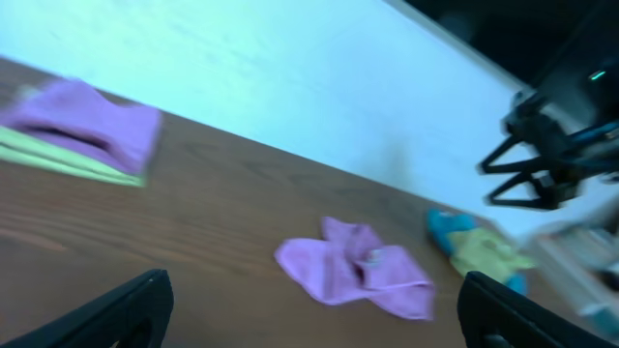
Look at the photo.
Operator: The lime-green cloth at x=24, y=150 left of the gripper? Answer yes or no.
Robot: yes
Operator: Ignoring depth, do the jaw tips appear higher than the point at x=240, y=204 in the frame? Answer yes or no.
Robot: no
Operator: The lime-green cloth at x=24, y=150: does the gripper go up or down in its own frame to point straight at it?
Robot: down
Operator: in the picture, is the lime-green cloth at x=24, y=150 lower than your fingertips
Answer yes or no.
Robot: no
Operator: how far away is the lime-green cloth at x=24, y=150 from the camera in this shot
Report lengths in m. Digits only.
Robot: 0.341
